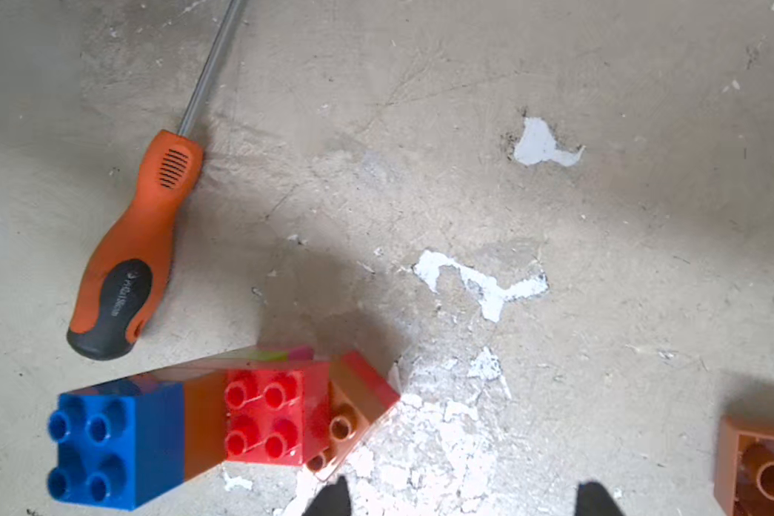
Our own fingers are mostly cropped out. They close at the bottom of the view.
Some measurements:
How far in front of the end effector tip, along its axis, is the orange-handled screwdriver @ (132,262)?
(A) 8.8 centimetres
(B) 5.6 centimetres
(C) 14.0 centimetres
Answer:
C
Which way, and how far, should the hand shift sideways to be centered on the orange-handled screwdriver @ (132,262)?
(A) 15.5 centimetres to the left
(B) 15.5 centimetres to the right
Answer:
A
